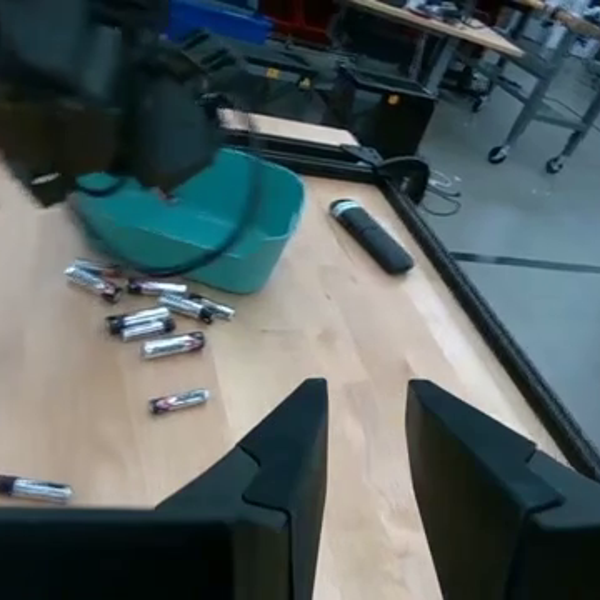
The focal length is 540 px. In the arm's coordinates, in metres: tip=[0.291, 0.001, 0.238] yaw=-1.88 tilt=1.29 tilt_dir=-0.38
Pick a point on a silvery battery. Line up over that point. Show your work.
Silvery battery: at (187, 342)
Spot straight below the gripper: below the picture
Offset right in the picture: about -0.062 m
Offset up in the picture: about 0.253 m
Picture right, in the arm's axes = (cos(yaw), sin(yaw)) = (cos(-1.88), sin(-1.88)) = (-0.304, -0.953)
Picture up, in the arm's axes = (-sin(yaw), cos(yaw)) = (0.953, -0.304)
Move = offset right * picture right + offset up * picture up = -0.062 * (-0.304, -0.953) + 0.253 * (0.953, -0.304) = (0.260, -0.018) m
Goal = tip + move = (0.291, 0.001) + (0.260, -0.018) = (0.551, -0.017) m
Distance to move = sqrt(0.260^2 + (-0.018)^2) = 0.261 m
Lined up already (within 0.02 m)? 0.261 >= 0.02, so no
